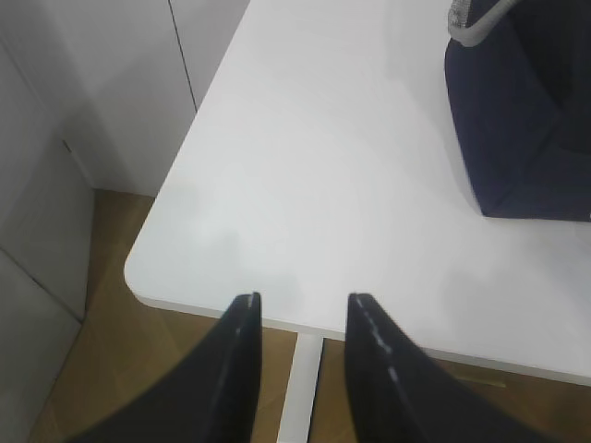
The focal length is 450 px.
[INFO] offset from gripper axis to the bag at pixel (526, 121): Right by 15.2 cm, then up by 1.9 cm.
[INFO] camera depth of the bag at pixel (526, 121): 31.0 cm.
